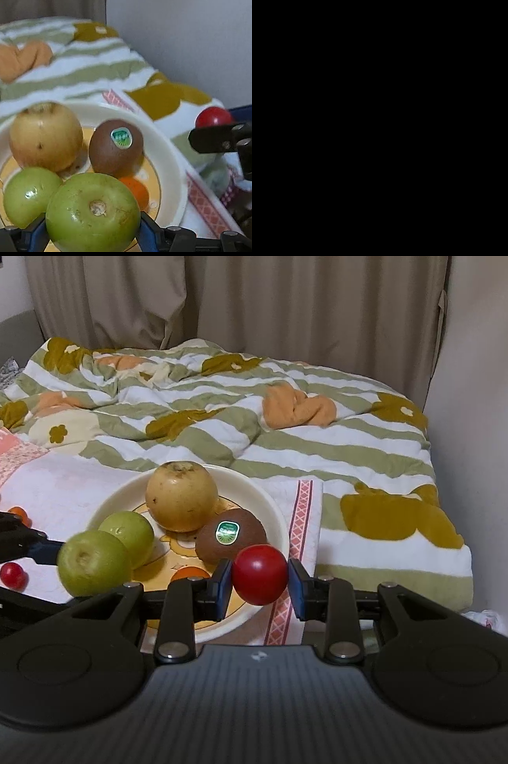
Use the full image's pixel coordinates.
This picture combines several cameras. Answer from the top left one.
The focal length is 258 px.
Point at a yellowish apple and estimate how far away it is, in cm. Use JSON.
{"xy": [46, 137], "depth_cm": 22.3}
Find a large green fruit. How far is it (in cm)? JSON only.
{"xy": [93, 218], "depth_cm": 12.2}
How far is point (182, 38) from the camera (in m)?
0.80
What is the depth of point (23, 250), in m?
0.10
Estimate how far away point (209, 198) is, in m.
0.24
